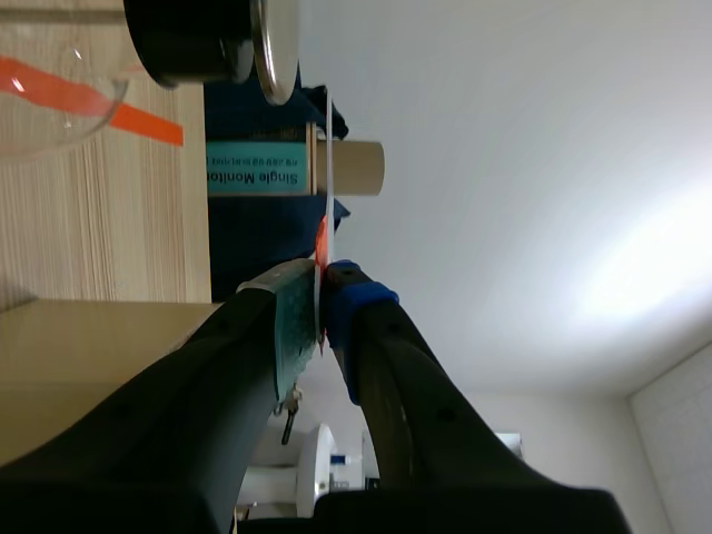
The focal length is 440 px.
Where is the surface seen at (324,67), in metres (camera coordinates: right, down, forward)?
(-0.086, -0.437, 0.959)

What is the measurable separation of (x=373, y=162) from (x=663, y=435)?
2.423m

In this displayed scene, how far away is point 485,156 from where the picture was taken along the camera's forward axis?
3.716ft

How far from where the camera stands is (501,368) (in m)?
2.239

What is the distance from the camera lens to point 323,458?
2253mm

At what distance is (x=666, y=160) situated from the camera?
1103 mm

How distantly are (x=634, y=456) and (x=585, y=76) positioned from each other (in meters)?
2.285

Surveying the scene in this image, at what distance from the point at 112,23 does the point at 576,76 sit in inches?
41.12

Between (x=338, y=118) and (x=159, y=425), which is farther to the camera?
(x=338, y=118)

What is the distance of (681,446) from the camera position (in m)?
2.086

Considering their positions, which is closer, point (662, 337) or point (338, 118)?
point (338, 118)

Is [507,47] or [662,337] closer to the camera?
[507,47]

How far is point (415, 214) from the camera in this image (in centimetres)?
132.5

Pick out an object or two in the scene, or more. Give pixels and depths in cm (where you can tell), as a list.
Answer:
- paddle (330, 167)
- cap (274, 43): 11.6 cm

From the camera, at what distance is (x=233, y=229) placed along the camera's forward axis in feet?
1.792

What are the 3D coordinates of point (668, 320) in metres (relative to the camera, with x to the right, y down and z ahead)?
(1.237, 0.229, 1.743)

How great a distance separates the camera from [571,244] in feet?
4.569

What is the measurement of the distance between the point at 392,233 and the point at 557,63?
668 mm
